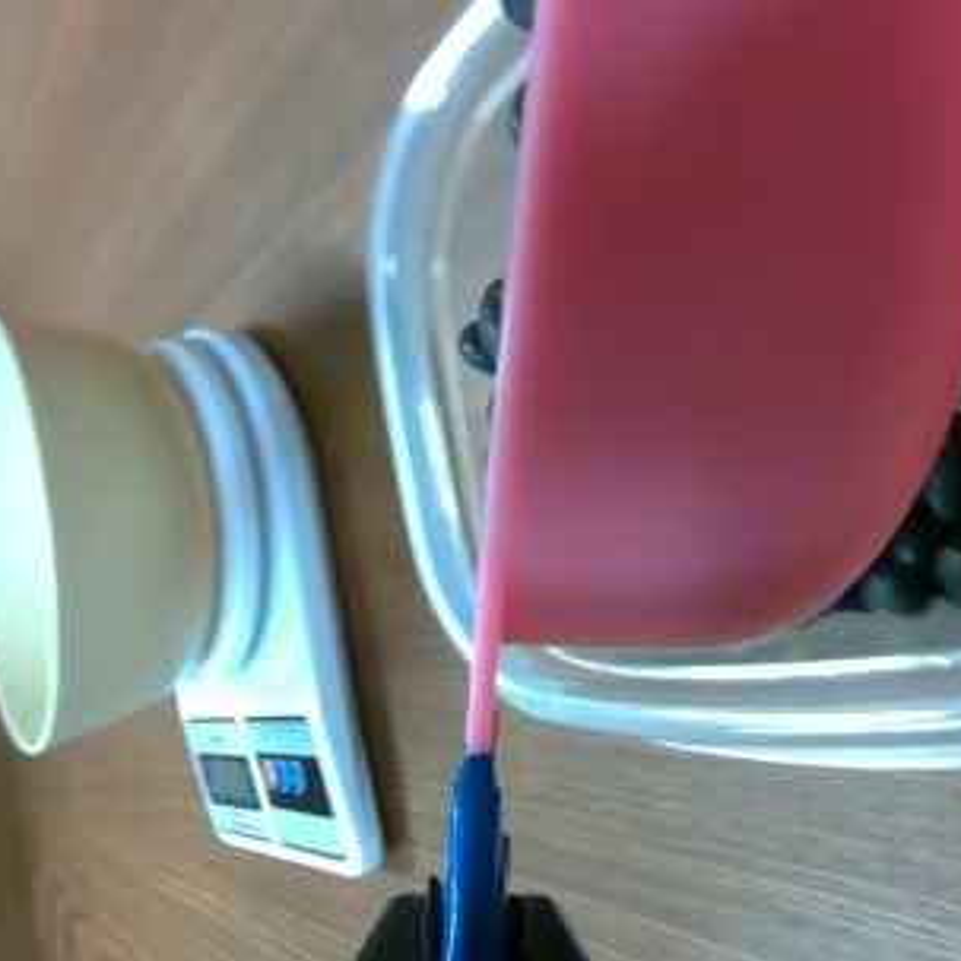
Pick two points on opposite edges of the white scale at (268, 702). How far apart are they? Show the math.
Physical span ~ 21.2 cm
Edges: (199, 330), (296, 861)
Apparent span = sqrt((296 - 199)**2 + (861 - 330)**2) = 540 px
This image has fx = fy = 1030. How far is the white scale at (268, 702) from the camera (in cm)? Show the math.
Depth = focal length * physical span / apparent span = 1030 * 21.2 / 540 = 40.4 cm
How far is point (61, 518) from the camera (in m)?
0.32
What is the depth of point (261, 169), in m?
0.40
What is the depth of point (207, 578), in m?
0.36
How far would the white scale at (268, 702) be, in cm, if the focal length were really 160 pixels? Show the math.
Depth = focal length * physical span / apparent span = 160 * 21.2 / 540 = 6.3 cm
